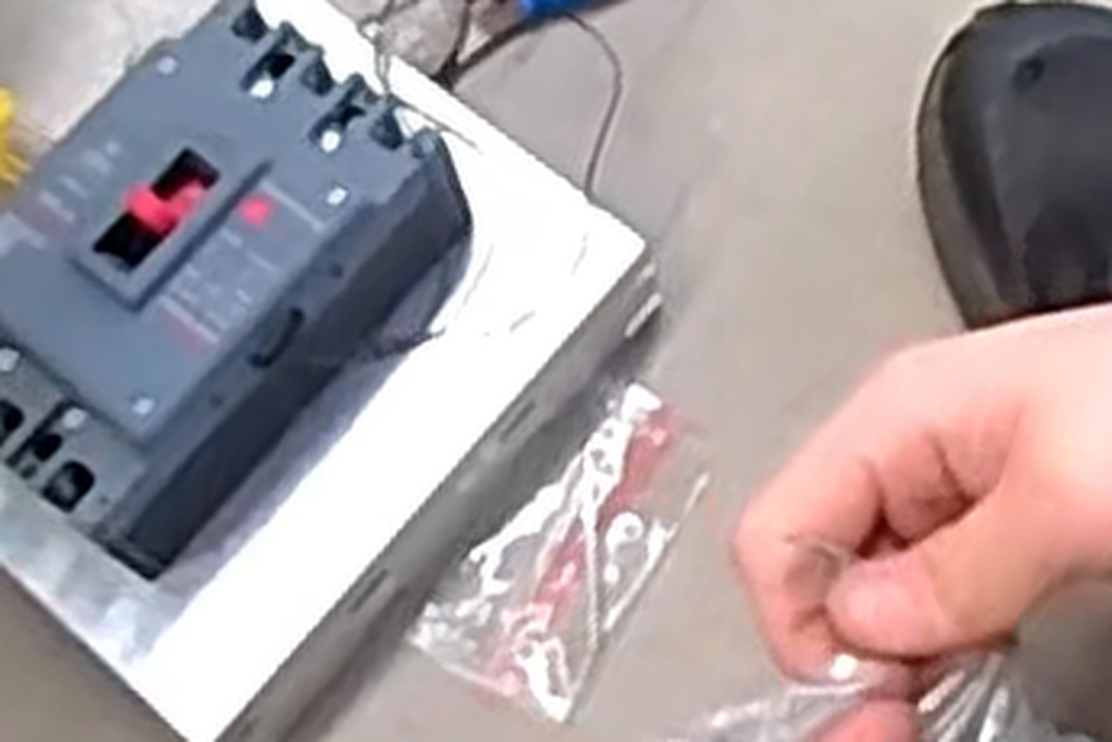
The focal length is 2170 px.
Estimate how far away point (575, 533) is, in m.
0.61
